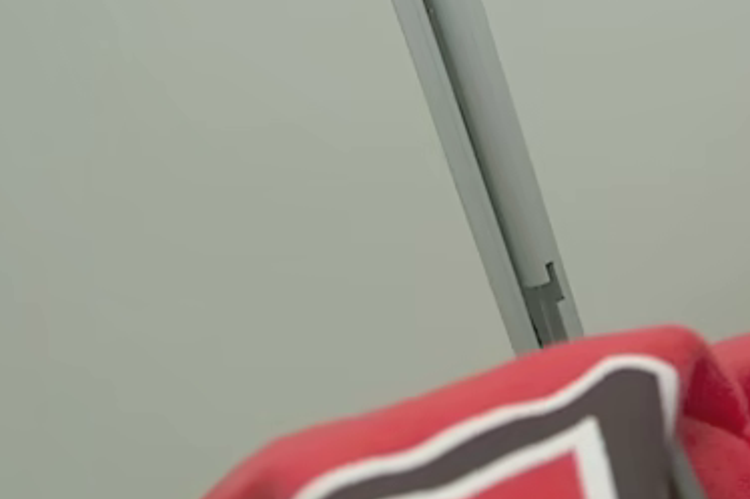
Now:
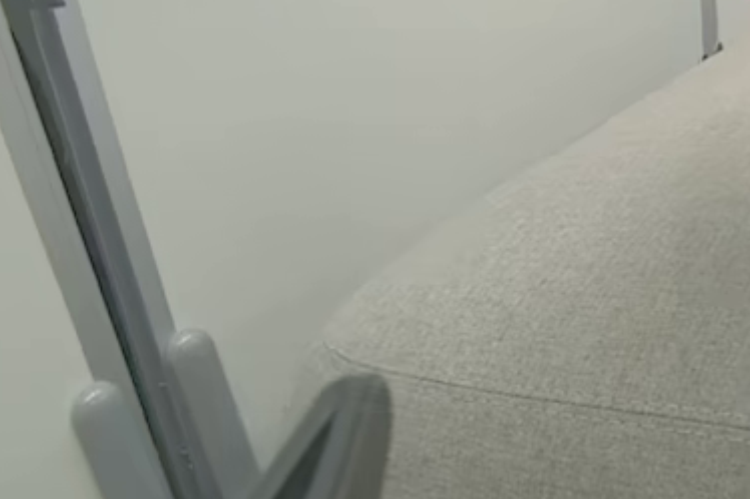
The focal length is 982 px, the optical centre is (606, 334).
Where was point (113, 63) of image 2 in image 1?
[596, 327]
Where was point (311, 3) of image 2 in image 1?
[732, 247]
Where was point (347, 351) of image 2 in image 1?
out of view
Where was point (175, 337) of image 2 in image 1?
out of view
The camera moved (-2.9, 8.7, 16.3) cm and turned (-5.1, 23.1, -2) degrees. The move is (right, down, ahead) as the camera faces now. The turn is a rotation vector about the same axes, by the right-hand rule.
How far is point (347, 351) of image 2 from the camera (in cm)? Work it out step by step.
In image 1: out of view, so can't triangulate
Depth ≈ 43.5 cm
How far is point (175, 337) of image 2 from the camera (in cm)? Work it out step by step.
In image 1: out of view, so can't triangulate
Depth ≈ 69.2 cm
